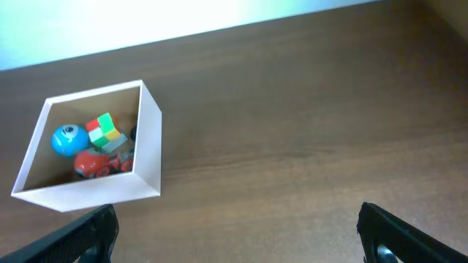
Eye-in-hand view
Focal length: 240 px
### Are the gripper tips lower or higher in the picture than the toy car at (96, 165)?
Lower.

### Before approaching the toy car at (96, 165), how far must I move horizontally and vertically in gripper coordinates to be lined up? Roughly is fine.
Left 0.24m, down 0.16m.

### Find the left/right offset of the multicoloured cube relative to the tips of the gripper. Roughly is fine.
Left 0.24m.

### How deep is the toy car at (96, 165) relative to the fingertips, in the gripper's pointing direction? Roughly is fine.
0.28m.

